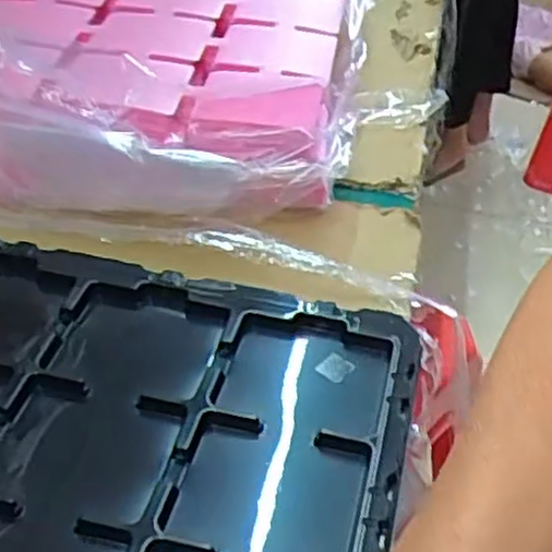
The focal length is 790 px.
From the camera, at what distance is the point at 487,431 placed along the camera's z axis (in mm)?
311

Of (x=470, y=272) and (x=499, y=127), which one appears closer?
(x=470, y=272)

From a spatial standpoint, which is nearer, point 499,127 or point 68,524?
point 68,524

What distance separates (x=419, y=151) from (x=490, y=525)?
1.424 ft

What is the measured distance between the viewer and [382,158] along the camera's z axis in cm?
65.5

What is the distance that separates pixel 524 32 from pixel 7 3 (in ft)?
6.490

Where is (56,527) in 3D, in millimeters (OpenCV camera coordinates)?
(-111, 127, 399)

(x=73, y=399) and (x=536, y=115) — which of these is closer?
(x=73, y=399)

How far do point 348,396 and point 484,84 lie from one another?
1.614 metres

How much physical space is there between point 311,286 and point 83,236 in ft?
0.561

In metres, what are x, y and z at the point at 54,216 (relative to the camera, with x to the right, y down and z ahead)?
(-0.164, -0.044, 0.593)

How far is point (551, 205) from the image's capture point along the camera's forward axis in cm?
182.4

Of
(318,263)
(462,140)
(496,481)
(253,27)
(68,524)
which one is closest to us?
(496,481)

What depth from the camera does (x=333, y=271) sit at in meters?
0.534

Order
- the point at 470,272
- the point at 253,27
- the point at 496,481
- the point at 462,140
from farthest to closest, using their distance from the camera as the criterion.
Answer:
the point at 462,140 > the point at 470,272 > the point at 253,27 > the point at 496,481

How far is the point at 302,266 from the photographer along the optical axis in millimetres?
538

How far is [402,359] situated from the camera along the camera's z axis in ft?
1.572

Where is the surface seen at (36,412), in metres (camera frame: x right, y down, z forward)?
(-0.137, 0.079, 0.455)

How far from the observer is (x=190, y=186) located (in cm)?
55.3

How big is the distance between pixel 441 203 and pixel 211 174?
1.336 m

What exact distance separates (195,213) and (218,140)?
0.178ft

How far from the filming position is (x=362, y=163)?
0.642 meters

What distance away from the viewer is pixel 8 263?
548 mm
